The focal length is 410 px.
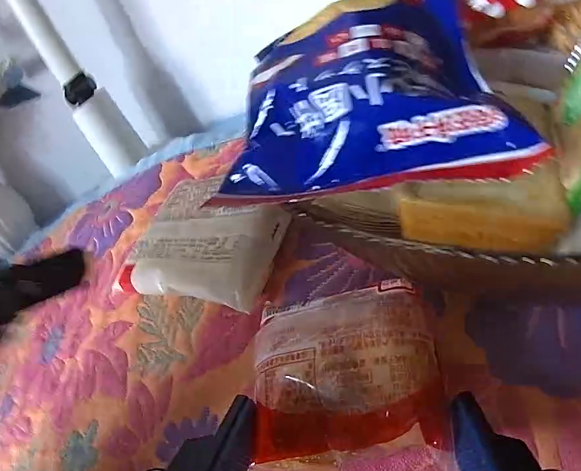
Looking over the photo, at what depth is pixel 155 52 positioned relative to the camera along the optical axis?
41.3 cm

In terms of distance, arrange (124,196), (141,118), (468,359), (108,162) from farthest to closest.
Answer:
(141,118) → (108,162) → (124,196) → (468,359)

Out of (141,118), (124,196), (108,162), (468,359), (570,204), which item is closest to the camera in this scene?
(570,204)

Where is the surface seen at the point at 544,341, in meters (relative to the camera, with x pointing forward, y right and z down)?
(0.118, 0.088, 0.035)

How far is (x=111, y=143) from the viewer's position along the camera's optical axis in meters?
0.402

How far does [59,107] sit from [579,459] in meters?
0.587

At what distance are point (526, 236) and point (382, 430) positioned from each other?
0.071 m

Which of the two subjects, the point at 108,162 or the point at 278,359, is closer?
the point at 278,359

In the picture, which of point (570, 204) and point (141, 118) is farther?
point (141, 118)

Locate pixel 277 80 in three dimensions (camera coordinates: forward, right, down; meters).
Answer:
(0.123, -0.005, -0.049)

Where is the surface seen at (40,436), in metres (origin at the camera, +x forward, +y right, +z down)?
(0.203, -0.166, 0.117)

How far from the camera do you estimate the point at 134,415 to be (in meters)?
0.181

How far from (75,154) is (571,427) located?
0.586 m

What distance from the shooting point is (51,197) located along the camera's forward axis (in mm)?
547

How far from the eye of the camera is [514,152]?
88 millimetres

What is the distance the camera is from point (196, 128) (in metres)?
0.476

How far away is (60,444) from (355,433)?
0.191 meters

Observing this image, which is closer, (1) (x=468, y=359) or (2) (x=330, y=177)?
(2) (x=330, y=177)

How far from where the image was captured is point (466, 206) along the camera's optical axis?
11.1cm

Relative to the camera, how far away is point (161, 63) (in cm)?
42.2

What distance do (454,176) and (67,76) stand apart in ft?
1.353

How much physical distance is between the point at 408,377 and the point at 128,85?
1.515 feet

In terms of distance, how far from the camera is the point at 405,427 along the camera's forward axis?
9.6 centimetres
